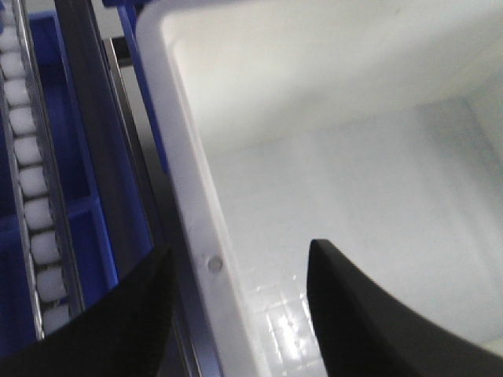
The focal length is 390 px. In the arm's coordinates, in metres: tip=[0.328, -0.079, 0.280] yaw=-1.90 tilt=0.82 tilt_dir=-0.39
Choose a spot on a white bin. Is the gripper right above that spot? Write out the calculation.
White bin: pixel (339, 121)
Where the gripper would land: (233, 288)
Offset right in the image ≈ 0.130 m
Offset up in the image ≈ 0.208 m
Image right, in the arm's axes = (cos(yaw), sin(yaw)) = (cos(-1.90), sin(-1.90)) = (-0.323, -0.946)
Image up, in the arm's axes = (-sin(yaw), cos(yaw)) = (0.946, -0.323)
Move = offset right * image right + offset up * image up = 0.130 * (-0.323, -0.946) + 0.208 * (0.946, -0.323) = (0.155, -0.190) m
Target = tip + move = (0.328, -0.079) + (0.155, -0.190) = (0.483, -0.269) m
Length of the move = sqrt(0.155^2 + (-0.190)^2) = 0.245 m
Lined up (within 0.02 m)? 0.245 >= 0.02, so no
